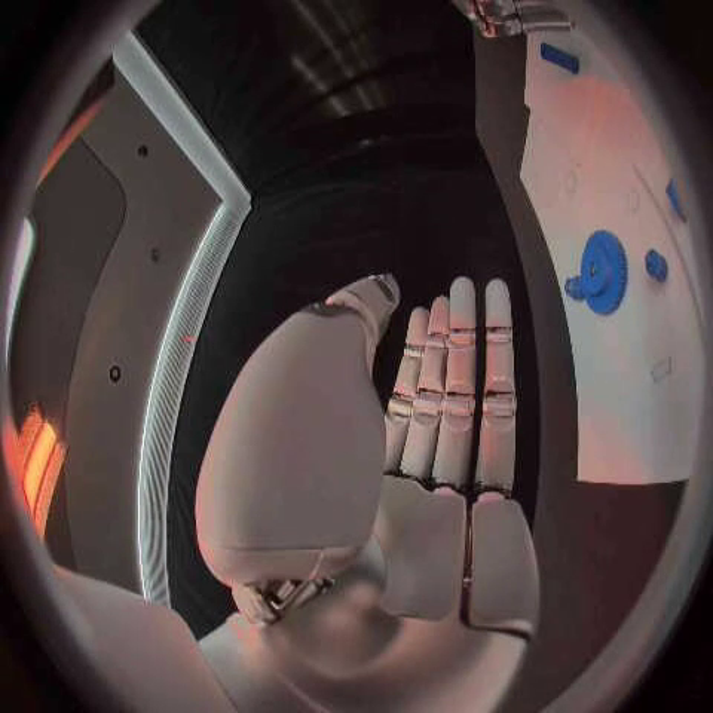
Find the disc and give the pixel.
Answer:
(602, 271)

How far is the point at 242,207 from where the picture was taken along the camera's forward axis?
1342 mm

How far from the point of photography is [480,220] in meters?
0.64

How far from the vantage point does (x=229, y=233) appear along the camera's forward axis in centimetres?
129.1

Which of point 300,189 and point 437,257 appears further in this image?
point 300,189

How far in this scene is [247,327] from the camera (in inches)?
37.99

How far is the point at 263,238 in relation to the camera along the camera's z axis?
1.13 m

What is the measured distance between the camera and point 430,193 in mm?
757

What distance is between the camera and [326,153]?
104.7cm

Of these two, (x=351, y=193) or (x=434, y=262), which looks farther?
(x=351, y=193)

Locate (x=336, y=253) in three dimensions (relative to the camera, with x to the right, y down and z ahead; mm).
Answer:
(-104, -373, 857)

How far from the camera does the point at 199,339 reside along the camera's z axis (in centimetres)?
115.4

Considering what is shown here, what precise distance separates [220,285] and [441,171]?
149.0 centimetres

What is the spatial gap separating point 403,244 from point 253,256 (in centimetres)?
94.7

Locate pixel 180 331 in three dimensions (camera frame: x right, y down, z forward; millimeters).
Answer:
(-1278, -143, 1094)

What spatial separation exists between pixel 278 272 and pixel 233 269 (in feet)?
1.66

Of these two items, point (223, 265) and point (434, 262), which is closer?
point (434, 262)

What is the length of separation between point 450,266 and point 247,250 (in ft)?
4.11
